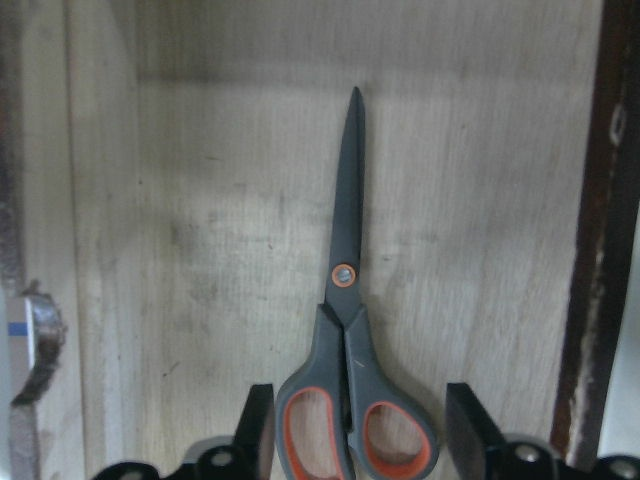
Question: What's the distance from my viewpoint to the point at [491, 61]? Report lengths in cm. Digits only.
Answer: 19.5

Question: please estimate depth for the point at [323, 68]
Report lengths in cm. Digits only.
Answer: 19.8

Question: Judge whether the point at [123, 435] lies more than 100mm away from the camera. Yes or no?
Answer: yes

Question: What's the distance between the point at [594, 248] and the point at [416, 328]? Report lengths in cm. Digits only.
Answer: 10.6

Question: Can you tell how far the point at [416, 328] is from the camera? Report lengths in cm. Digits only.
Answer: 22.0

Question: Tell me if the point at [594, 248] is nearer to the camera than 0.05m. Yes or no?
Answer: no

